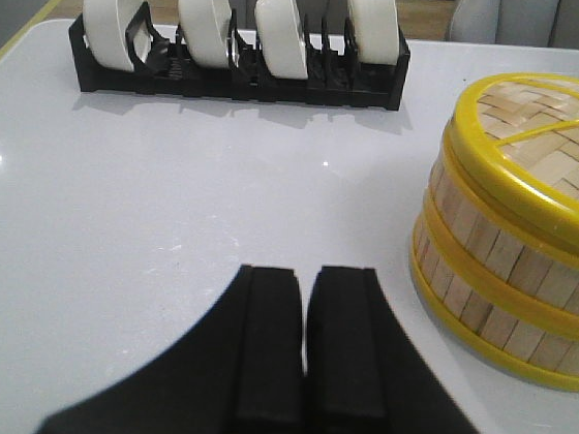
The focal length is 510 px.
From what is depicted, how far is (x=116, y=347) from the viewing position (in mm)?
376

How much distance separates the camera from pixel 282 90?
637mm

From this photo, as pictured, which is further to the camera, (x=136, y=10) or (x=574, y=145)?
(x=136, y=10)

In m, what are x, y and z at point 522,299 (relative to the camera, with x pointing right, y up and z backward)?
(0.154, -0.054, -0.335)

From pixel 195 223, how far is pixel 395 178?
0.221 meters

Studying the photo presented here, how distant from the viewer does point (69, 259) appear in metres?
0.433

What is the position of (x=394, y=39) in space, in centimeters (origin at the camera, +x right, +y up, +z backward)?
(12.9, 21.7, -60.8)

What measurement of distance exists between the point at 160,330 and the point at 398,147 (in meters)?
0.346

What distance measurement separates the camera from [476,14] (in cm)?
89.1

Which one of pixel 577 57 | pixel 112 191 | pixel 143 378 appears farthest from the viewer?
pixel 577 57

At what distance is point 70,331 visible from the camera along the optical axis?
38.4 centimetres

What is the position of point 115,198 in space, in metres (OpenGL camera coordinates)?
(-0.167, 0.018, -0.493)

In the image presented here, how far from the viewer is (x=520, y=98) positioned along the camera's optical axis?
374 mm

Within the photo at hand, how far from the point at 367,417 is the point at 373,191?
0.463 m

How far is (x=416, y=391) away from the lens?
80 mm

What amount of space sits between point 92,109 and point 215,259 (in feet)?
0.957

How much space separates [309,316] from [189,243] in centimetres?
36.0

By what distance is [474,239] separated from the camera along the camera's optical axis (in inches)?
13.70

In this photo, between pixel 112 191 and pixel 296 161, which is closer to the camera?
pixel 112 191

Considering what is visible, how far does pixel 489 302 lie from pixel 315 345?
11.89 inches

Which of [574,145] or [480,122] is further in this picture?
[480,122]

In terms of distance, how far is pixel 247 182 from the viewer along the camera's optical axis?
0.525 meters

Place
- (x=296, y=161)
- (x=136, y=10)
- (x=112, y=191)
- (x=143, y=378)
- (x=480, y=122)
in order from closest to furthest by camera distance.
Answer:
(x=143, y=378)
(x=480, y=122)
(x=112, y=191)
(x=296, y=161)
(x=136, y=10)
